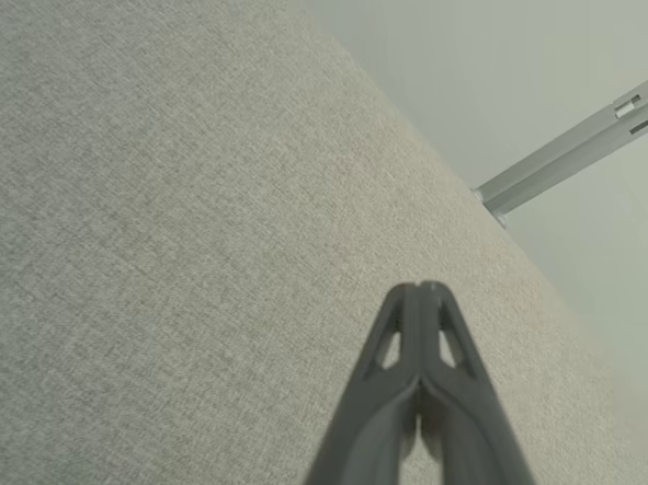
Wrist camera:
1. does the camera sit more than 8.3 cm from point [201, 264]
Reply YES or NO.
YES
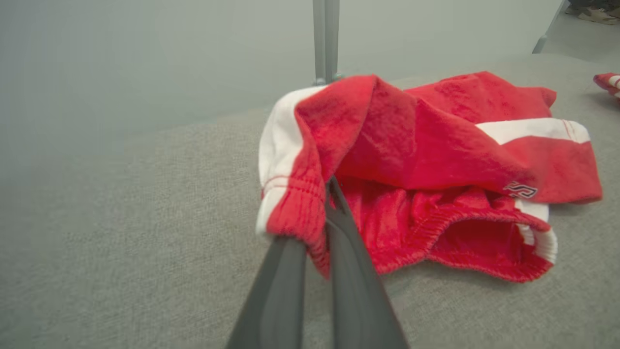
2. does the camera sit more than 100 cm from point [162, 114]
Reply YES or NO.
NO
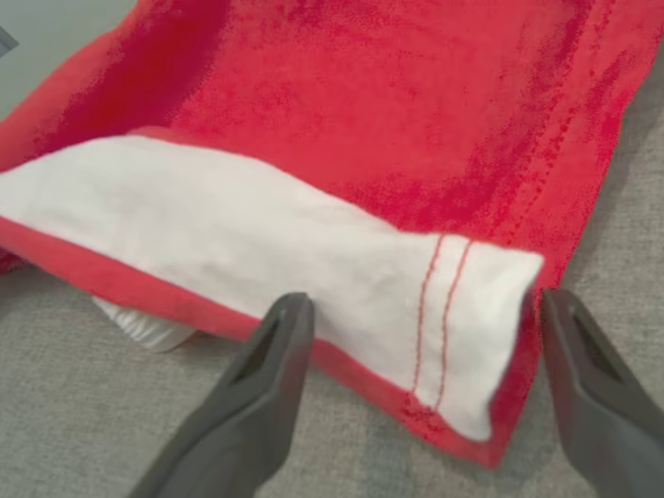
3. does the camera sit more than 6 cm from point [662, 86]
Reply YES or NO.
YES
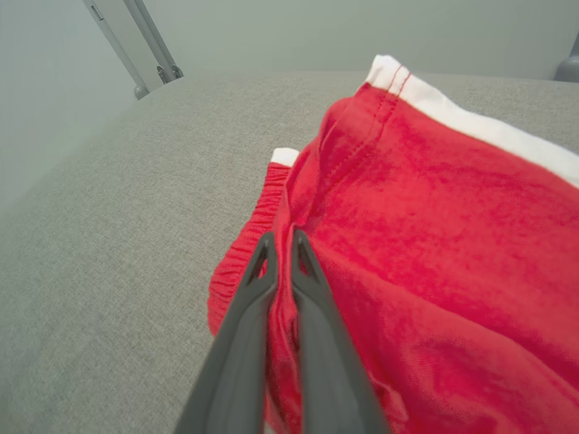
4. does the camera sit more than 70 cm from point [238, 105]
Reply YES or NO.
NO
